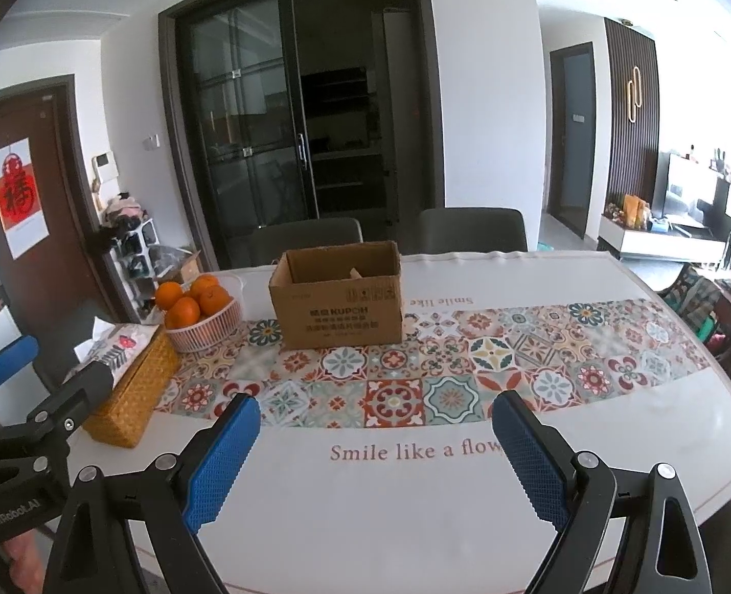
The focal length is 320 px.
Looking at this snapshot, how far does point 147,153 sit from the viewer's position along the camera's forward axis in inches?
59.44

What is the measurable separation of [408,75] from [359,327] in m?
1.60

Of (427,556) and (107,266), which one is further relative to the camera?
(107,266)

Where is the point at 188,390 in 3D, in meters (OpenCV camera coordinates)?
(-0.351, 0.182, 0.533)

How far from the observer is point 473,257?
0.87 m

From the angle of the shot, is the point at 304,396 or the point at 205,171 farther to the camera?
the point at 205,171

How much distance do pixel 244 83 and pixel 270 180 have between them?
0.64 metres

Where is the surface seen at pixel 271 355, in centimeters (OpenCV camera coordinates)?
(-18.9, 11.5, 60.5)

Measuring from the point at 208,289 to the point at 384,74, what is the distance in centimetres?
157.7

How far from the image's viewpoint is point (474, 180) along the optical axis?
5.074ft

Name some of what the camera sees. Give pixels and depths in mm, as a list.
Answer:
- desk (370,518): 319 mm
- cardboard box (338,302): 547 mm

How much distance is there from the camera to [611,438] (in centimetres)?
33.7

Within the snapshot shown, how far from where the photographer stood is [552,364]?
49.3 centimetres

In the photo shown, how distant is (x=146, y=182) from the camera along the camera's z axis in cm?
160.9

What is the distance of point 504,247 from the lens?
926 mm

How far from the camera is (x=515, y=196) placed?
1.57 metres

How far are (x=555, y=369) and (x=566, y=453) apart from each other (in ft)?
1.68

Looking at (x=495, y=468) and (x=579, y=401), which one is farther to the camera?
(x=579, y=401)
